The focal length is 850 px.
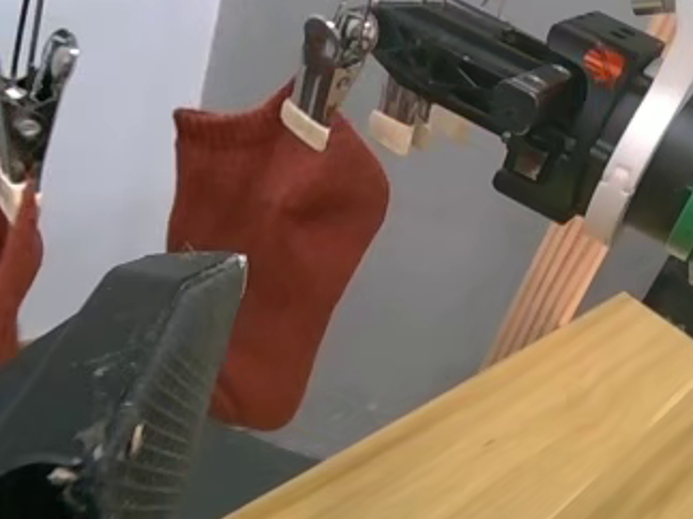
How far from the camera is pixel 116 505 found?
2.58 inches

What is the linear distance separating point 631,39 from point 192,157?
162 millimetres

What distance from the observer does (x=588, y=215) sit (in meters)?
0.24

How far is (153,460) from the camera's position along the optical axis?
7.3 cm

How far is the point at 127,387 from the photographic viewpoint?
0.07 metres

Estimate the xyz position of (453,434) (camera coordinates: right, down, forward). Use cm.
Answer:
(7.0, 11.3, 54.3)

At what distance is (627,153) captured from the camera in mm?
233

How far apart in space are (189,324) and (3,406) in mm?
18

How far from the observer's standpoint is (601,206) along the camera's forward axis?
0.791ft

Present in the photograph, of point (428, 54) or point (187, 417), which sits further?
point (428, 54)

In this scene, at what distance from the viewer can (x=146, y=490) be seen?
72mm

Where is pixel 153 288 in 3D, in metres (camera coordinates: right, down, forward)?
(-0.017, 0.003, 0.081)

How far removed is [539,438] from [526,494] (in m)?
0.06

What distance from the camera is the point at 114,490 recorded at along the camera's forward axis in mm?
65

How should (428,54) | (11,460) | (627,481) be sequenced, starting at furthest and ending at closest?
(627,481)
(428,54)
(11,460)

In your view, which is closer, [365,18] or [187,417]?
[187,417]

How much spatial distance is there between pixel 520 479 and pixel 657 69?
32.9 cm

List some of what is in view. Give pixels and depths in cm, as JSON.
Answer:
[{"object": "rust-red sock", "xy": [284, 234], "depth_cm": 32.9}]
